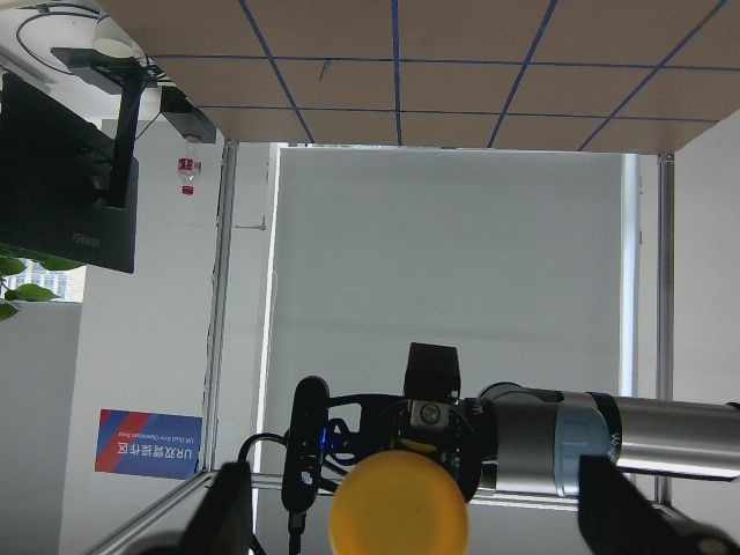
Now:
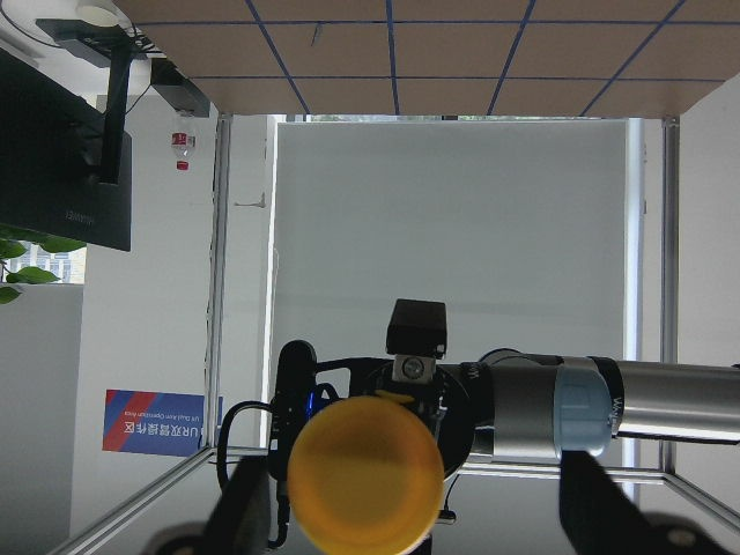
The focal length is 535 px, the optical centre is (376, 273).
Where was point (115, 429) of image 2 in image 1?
[108, 450]
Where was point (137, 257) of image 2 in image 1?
[136, 276]
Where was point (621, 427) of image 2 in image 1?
[619, 462]
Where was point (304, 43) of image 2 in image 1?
[312, 77]
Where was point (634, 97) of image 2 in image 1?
[630, 135]
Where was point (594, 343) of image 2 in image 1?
[590, 371]
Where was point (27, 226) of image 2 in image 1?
[33, 247]
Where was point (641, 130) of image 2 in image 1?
[636, 163]
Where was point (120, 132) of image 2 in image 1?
[130, 158]
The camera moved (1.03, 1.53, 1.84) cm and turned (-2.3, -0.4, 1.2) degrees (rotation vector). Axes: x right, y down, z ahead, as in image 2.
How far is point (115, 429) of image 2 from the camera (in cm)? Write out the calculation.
Match in image 1: (108, 450)
Lens distortion: small
Without the rotation = (108, 450) rotated by (2.3, 0.4, -1.2) degrees = (119, 431)
Shift in x = 119 - 115 = 4 px, too small to triangulate
Estimated depth ≈ 239.5 cm
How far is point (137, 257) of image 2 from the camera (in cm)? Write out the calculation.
Match in image 1: (136, 276)
Lens distortion: small
Without the rotation = (136, 276) rotated by (2.3, 0.4, -1.2) degrees = (140, 260)
Shift in x = 140 - 137 = 3 px, too small to triangulate
Estimated depth ≈ 244.2 cm
